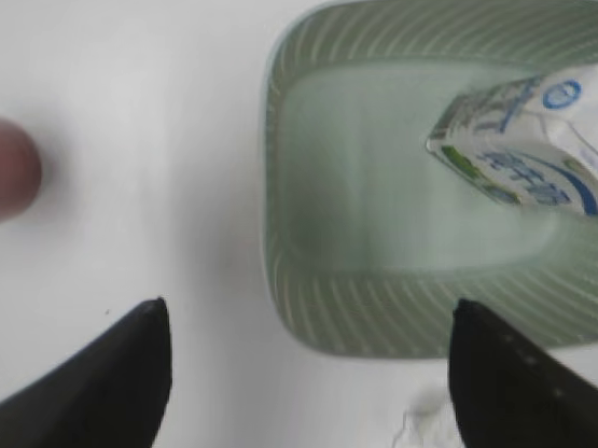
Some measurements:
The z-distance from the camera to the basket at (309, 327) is 0.27m.
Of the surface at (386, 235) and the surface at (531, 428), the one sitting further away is the surface at (386, 235).
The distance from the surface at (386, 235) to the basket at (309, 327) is 0.09m.
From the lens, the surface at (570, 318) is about 0.30m away.
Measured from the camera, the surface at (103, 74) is 0.29m away.
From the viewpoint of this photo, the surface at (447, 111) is 0.31m away.
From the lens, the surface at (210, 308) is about 0.33m away.
